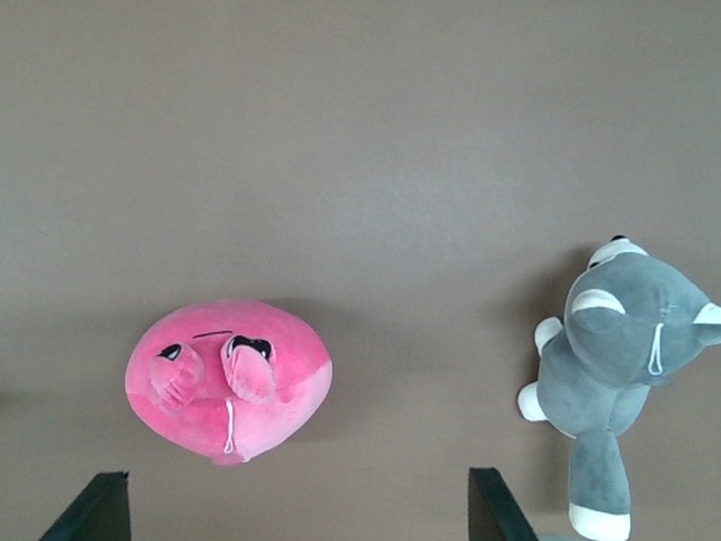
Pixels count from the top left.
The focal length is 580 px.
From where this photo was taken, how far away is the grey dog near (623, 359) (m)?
I'd say 0.483m.
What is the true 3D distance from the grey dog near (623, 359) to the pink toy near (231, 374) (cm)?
Best guess: 32.5cm.
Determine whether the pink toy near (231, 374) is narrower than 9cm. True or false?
False
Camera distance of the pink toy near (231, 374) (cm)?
Maybe 44.3cm.
